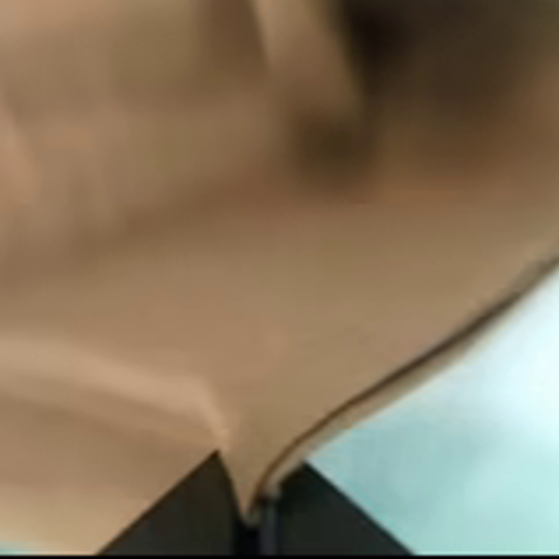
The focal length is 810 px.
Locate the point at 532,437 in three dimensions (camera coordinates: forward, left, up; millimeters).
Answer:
(323, -100, -63)

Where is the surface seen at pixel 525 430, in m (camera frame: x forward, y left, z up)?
(0.324, -0.098, -0.060)

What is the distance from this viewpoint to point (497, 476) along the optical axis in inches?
13.09

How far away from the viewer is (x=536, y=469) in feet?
1.062

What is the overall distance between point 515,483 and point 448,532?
39mm

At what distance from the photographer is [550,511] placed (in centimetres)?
32.4

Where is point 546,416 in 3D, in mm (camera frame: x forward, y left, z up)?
(319, -104, -54)

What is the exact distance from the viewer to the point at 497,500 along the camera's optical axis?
0.334m

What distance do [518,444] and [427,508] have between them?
0.051m

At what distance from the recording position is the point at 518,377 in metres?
0.321

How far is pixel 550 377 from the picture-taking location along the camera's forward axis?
0.316 m

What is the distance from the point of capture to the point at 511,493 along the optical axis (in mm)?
331

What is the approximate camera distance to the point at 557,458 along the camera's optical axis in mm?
319

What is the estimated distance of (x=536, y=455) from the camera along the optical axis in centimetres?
32.3
